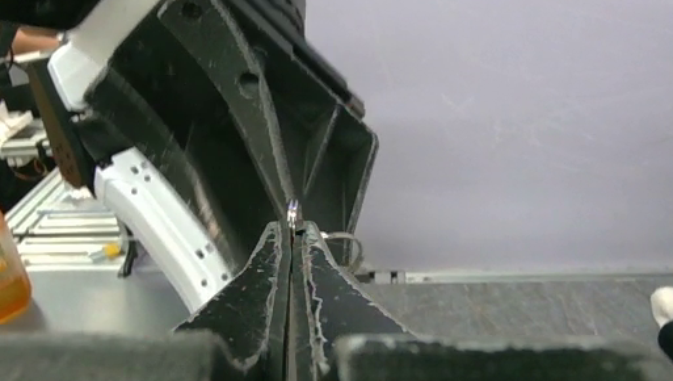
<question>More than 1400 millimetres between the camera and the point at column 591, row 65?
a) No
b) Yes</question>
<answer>a)</answer>
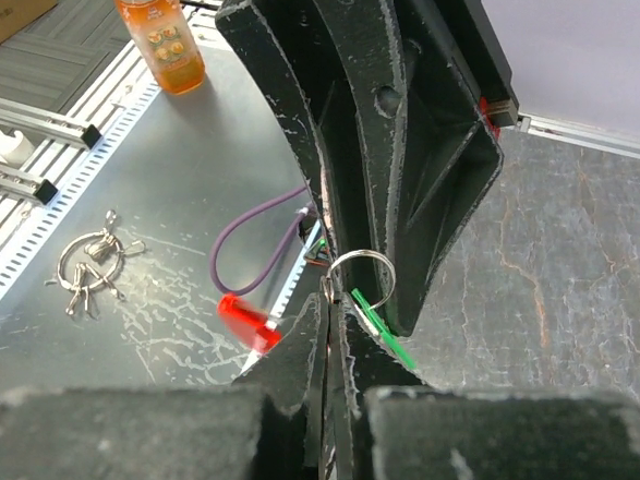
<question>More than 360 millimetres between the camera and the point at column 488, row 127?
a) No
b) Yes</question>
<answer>a)</answer>
